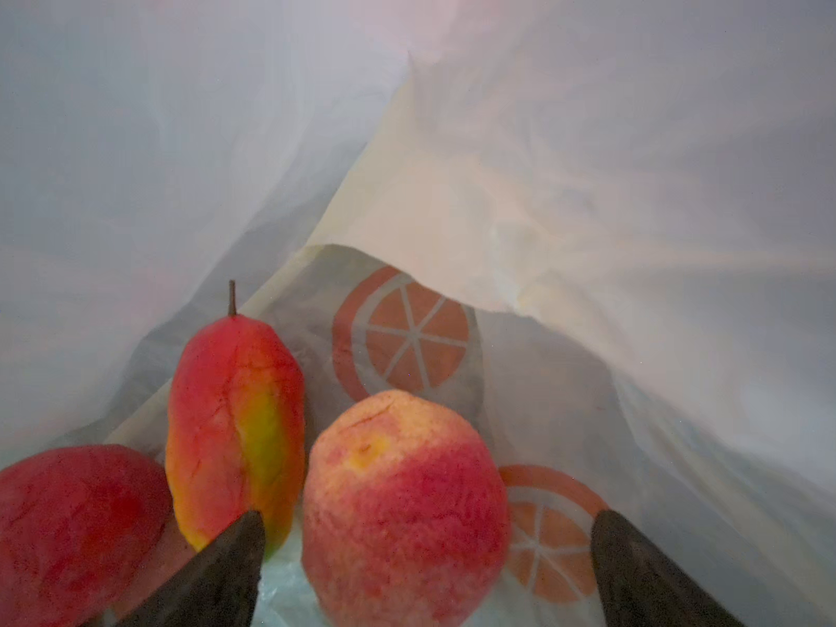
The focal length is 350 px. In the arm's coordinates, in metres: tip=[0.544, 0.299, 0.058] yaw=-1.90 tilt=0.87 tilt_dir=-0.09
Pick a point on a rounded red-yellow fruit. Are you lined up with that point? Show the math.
Rounded red-yellow fruit: at (402, 506)
Going straight down, the gripper lands at: (429, 521)
Offset right in the image: about -0.005 m
Offset up in the image: about 0.005 m
Image right, in the arm's axes = (cos(yaw), sin(yaw)) = (cos(-1.90), sin(-1.90)) = (-0.323, -0.946)
Image up, in the arm's axes = (-sin(yaw), cos(yaw)) = (0.946, -0.323)
Move = offset right * image right + offset up * image up = -0.005 * (-0.323, -0.946) + 0.005 * (0.946, -0.323) = (0.006, 0.003) m
Target = tip + move = (0.544, 0.299) + (0.006, 0.003) = (0.550, 0.302) m
Length of the move = sqrt(0.006^2 + 0.003^2) = 0.007 m
Lined up (within 0.02 m)? 0.007 < 0.02, so yes
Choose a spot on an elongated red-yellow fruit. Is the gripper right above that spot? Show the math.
Elongated red-yellow fruit: at (237, 433)
Going straight down, the gripper lands at: (429, 521)
Offset right in the image: about -0.062 m
Offset up in the image: about 0.022 m
Image right, in the arm's axes = (cos(yaw), sin(yaw)) = (cos(-1.90), sin(-1.90)) = (-0.323, -0.946)
Image up, in the arm's axes = (-sin(yaw), cos(yaw)) = (0.946, -0.323)
Move = offset right * image right + offset up * image up = -0.062 * (-0.323, -0.946) + 0.022 * (0.946, -0.323) = (0.041, 0.052) m
Target = tip + move = (0.544, 0.299) + (0.041, 0.052) = (0.585, 0.351) m
Length of the move = sqrt(0.041^2 + 0.052^2) = 0.066 m
Lined up (within 0.02 m)? 0.066 >= 0.02, so no
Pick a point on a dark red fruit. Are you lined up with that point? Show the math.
Dark red fruit: at (49, 537)
Going straight down, the gripper lands at: (429, 521)
Offset right in the image: about -0.126 m
Offset up in the image: about -0.008 m
Image right, in the arm's axes = (cos(yaw), sin(yaw)) = (cos(-1.90), sin(-1.90)) = (-0.323, -0.946)
Image up, in the arm's axes = (-sin(yaw), cos(yaw)) = (0.946, -0.323)
Move = offset right * image right + offset up * image up = -0.126 * (-0.323, -0.946) + (-0.008) * (0.946, -0.323) = (0.033, 0.122) m
Target = tip + move = (0.544, 0.299) + (0.033, 0.122) = (0.577, 0.421) m
Length of the move = sqrt(0.033^2 + 0.122^2) = 0.126 m
Lined up (within 0.02 m)? 0.126 >= 0.02, so no
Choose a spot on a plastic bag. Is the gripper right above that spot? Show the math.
Plastic bag: at (636, 218)
Going straight down, the gripper lands at: (429, 521)
Offset right in the image: about 0.080 m
Offset up in the image: about 0.104 m
Image right, in the arm's axes = (cos(yaw), sin(yaw)) = (cos(-1.90), sin(-1.90)) = (-0.323, -0.946)
Image up, in the arm's axes = (-sin(yaw), cos(yaw)) = (0.946, -0.323)
Move = offset right * image right + offset up * image up = 0.080 * (-0.323, -0.946) + 0.104 * (0.946, -0.323) = (0.073, -0.109) m
Target = tip + move = (0.544, 0.299) + (0.073, -0.109) = (0.617, 0.190) m
Length of the move = sqrt(0.073^2 + (-0.109)^2) = 0.131 m
Lined up (within 0.02 m)? 0.131 >= 0.02, so no
